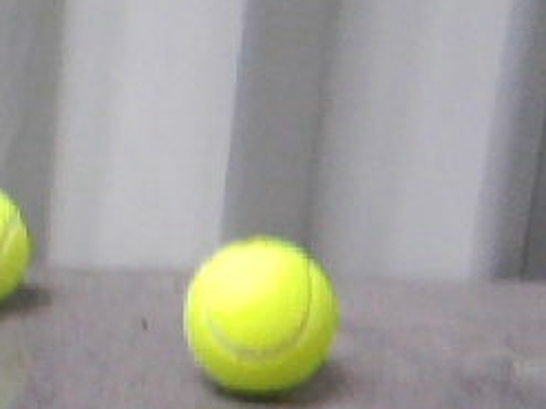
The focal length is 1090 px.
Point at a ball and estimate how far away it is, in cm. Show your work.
Position in the image: (259, 303)
Edges: (205, 371), (314, 261)
Apparent size = sqrt((314 - 205)^2 + (371 - 261)^2) = 155 px
Real size ≈ 6.8 cm
Depth = focal length * real size / apparent size = 1090 * 6.8 / 155 = 47.8 cm
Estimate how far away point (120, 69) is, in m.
0.663
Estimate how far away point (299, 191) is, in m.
0.702
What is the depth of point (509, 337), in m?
0.584
